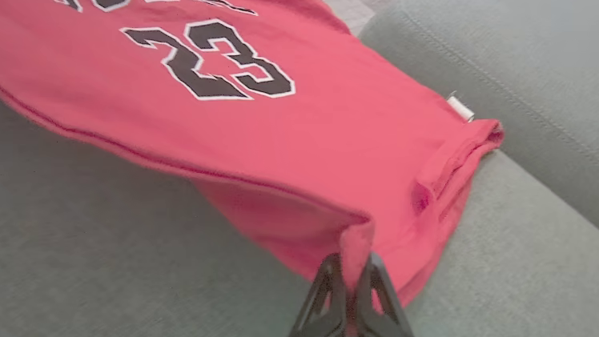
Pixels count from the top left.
- If I'm looking through this camera, how far away is the garment at pixel [154, 58], in m?
= 0.241
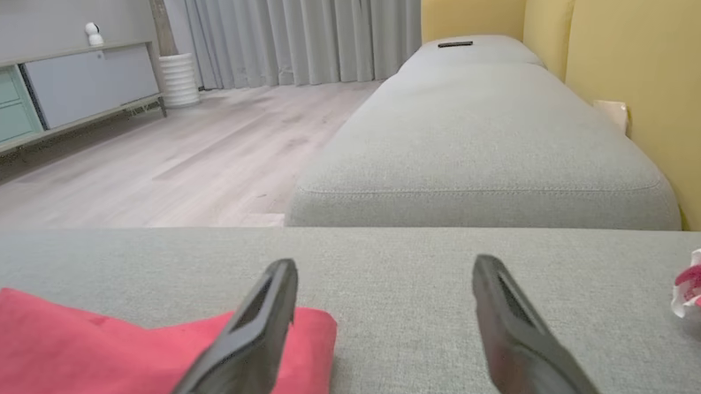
- If I'm looking through this camera, how far away is point [581, 22], in m?
= 1.252
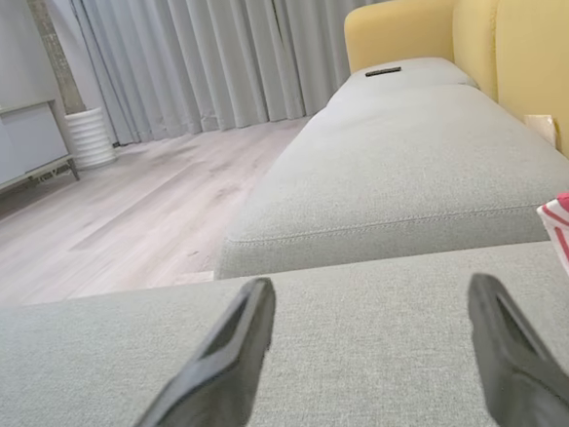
- If I'm looking through this camera, how far away is point [73, 58], in m?
= 3.917
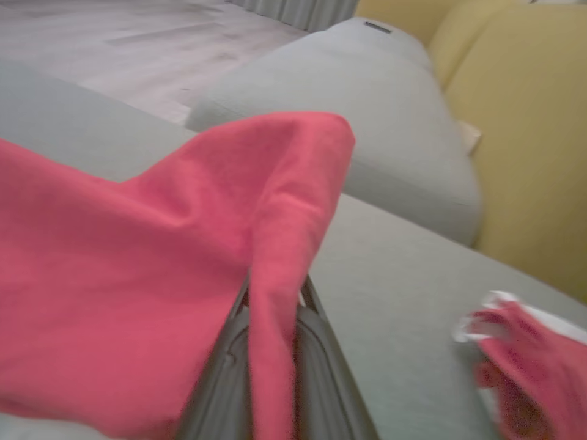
- If I'm looking through this camera, how far away is point [404, 381], in m?
= 0.175
